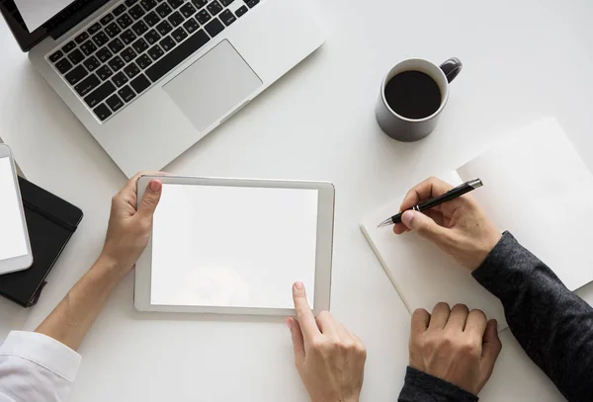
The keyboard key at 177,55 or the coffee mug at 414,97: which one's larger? the coffee mug
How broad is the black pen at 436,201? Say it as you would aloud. ten millimetres
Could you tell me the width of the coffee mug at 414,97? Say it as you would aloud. seventy-nine millimetres
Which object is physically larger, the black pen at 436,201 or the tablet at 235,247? the tablet
